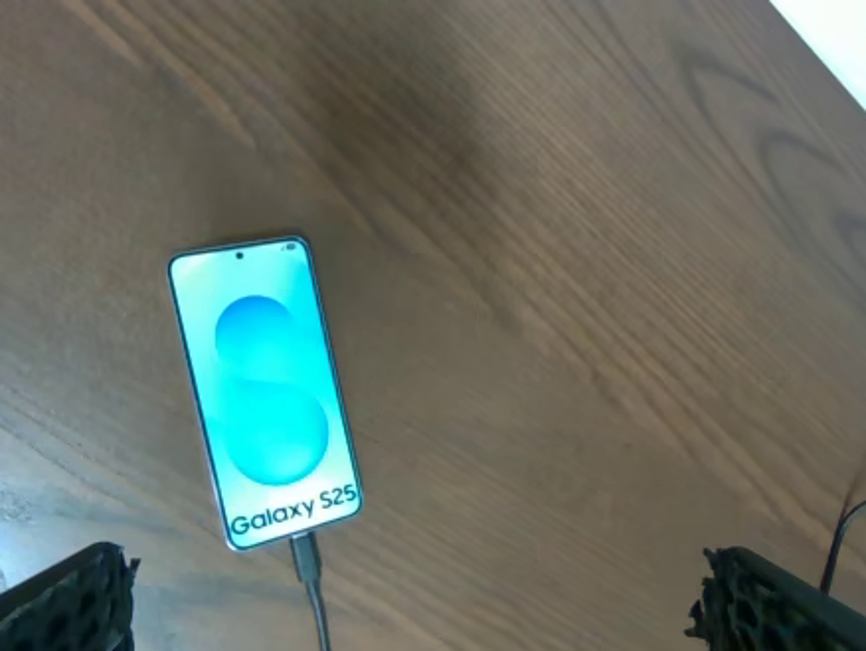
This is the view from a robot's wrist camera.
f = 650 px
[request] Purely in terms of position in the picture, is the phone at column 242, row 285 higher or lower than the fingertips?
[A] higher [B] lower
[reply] [A]
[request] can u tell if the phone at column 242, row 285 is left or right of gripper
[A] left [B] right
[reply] [A]
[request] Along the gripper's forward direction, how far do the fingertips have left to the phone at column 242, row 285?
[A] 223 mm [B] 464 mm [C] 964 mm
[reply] [A]
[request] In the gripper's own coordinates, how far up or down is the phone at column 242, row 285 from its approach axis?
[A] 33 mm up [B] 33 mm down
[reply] [B]
